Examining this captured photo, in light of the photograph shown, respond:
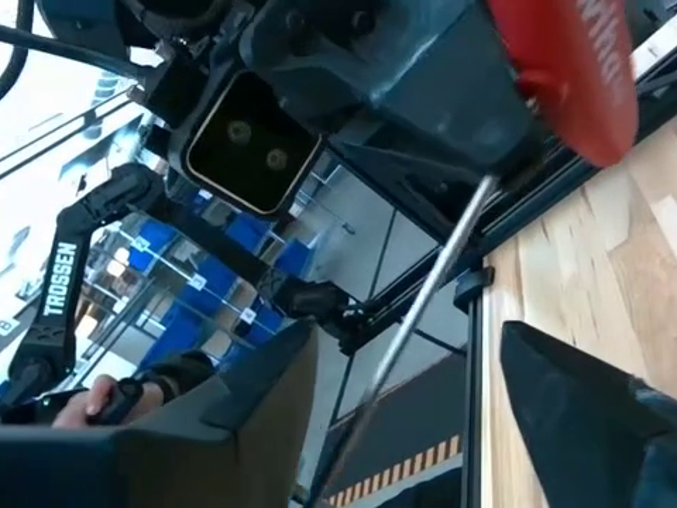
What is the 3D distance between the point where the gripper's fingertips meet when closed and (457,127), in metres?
0.048

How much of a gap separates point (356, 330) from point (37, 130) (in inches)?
153.27

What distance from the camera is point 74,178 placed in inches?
151.52

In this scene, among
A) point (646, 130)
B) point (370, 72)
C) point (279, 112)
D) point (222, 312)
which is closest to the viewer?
point (370, 72)

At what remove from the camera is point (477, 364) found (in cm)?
43.0

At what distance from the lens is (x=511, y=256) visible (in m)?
0.492

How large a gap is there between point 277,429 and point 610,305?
1.104 ft

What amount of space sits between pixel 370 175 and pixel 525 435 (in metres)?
0.435

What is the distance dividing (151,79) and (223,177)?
0.042 metres

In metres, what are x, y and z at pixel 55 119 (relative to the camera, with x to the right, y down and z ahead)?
(-2.187, -1.046, 3.654)

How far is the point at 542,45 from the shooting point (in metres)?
0.083

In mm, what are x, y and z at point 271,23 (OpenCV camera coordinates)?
(-17, -60, 118)

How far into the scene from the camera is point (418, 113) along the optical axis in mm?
97

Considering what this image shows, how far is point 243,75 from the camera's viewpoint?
0.159 m

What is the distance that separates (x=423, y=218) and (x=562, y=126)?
433 millimetres

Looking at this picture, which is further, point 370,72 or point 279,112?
point 279,112

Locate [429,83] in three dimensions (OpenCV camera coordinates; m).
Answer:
(0.020, -0.036, 0.096)

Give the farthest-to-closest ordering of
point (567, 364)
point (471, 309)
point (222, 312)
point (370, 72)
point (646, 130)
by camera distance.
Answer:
point (222, 312) → point (471, 309) → point (646, 130) → point (370, 72) → point (567, 364)

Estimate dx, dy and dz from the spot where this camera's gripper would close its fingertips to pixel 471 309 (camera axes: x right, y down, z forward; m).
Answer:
(0.132, 0.044, 0.392)

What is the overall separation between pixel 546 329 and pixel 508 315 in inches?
2.36

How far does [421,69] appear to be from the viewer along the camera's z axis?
0.097 metres

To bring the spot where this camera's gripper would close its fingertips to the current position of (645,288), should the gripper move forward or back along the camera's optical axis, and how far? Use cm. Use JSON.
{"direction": "forward", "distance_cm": 20.3}

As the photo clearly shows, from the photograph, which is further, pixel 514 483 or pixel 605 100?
pixel 514 483

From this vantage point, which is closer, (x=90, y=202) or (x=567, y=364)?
(x=567, y=364)

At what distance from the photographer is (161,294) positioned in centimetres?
341.9

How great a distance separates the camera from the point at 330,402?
238.6cm

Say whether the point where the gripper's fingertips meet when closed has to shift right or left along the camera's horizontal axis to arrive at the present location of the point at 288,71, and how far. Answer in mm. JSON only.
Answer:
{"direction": "left", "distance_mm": 31}
